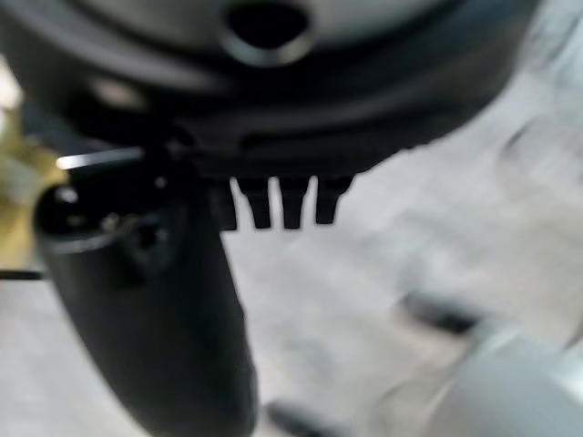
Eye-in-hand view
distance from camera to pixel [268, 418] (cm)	58.6
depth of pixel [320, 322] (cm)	57.2
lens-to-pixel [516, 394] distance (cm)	19.2
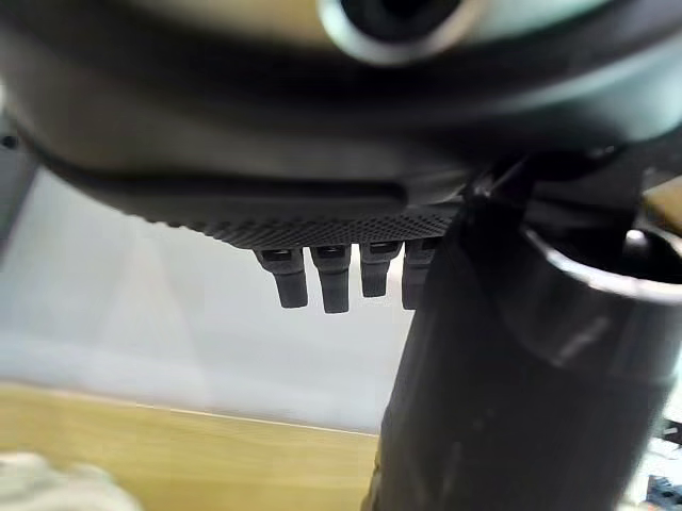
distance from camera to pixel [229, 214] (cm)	6.8
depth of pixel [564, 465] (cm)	5.8
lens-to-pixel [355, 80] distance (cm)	4.6
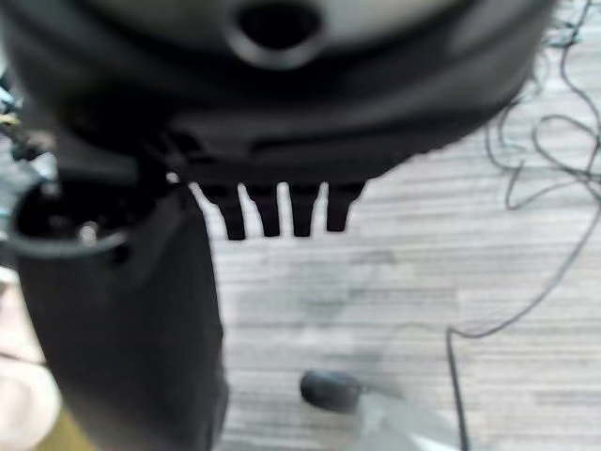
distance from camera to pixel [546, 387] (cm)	46.9
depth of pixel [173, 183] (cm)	7.2
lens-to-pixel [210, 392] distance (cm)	9.9
